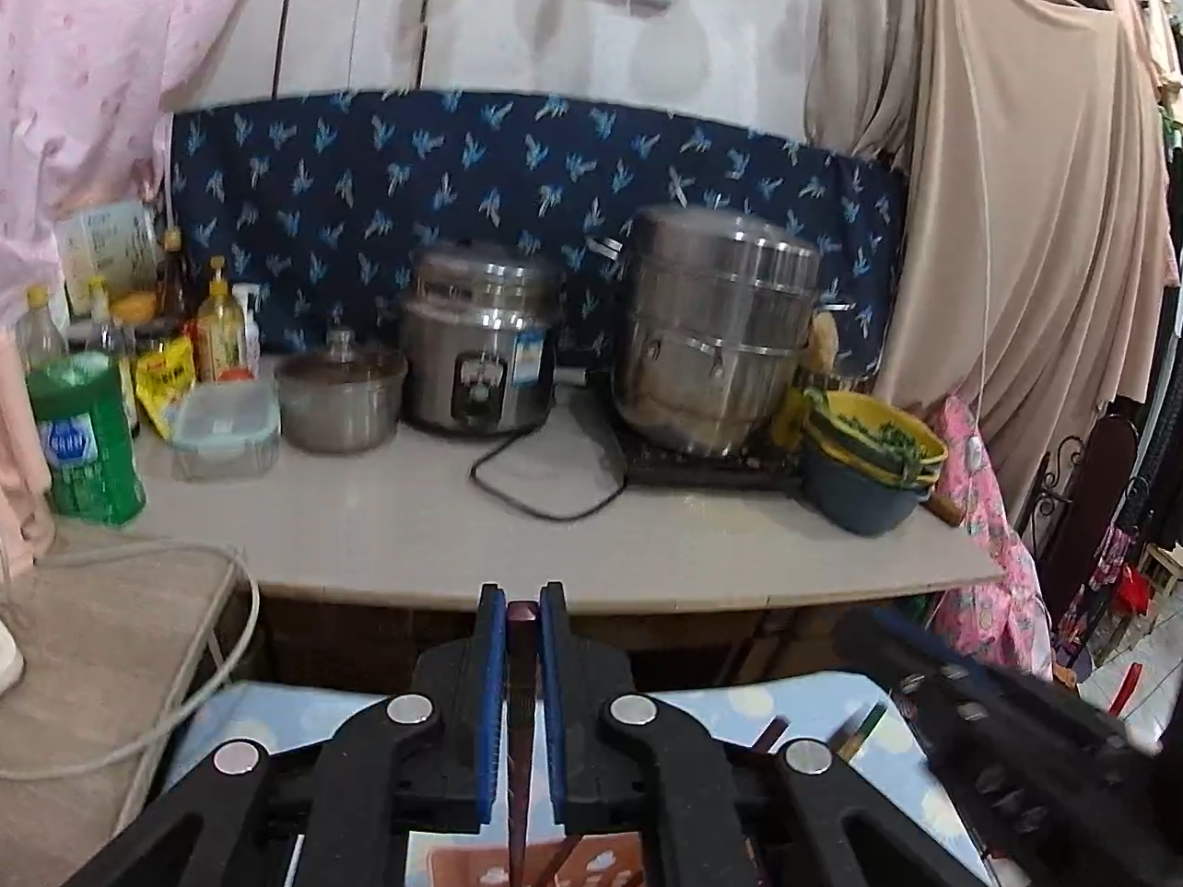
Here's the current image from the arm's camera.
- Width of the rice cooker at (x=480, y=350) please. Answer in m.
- 0.221 m
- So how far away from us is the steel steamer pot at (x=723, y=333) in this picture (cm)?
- 67.4 cm
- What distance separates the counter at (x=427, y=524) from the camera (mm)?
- 643 mm
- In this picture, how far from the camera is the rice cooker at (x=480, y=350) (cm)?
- 75.5 cm
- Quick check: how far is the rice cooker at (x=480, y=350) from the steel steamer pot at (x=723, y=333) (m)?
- 0.321 m
